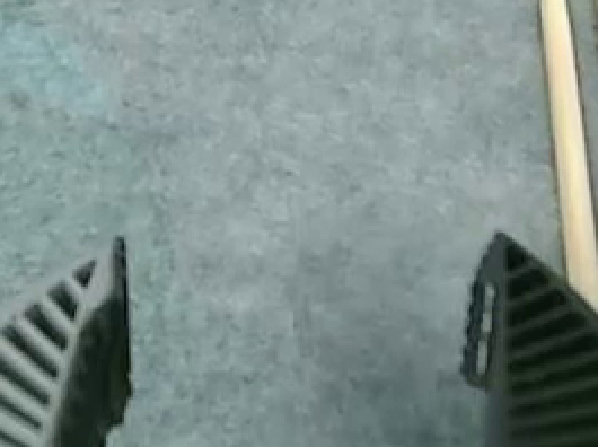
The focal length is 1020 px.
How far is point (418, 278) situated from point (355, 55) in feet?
0.17

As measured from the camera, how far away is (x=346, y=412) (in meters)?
0.19

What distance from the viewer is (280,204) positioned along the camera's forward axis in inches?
8.20

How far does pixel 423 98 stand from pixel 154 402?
3.25 inches

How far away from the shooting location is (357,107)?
8.47 inches

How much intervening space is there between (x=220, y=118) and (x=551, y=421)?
0.13 metres

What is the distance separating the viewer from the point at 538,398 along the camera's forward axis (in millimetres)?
109

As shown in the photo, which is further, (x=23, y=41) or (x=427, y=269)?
(x=23, y=41)

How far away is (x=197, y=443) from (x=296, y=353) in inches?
0.97

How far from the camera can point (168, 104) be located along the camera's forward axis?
21.8cm

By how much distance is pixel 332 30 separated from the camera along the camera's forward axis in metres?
0.22

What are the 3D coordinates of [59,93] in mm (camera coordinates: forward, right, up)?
(221, -53, 29)

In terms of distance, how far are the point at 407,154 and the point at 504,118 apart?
0.070 feet

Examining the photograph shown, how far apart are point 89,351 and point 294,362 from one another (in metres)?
0.09

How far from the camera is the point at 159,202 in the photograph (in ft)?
0.69

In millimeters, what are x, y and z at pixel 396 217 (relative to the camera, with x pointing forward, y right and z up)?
(205, 19, 1)

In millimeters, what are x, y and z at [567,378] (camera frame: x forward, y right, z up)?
(110, 27, -16)

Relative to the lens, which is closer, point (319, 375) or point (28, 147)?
point (319, 375)

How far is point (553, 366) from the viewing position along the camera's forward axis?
4.43 inches

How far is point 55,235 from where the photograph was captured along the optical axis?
8.21 inches
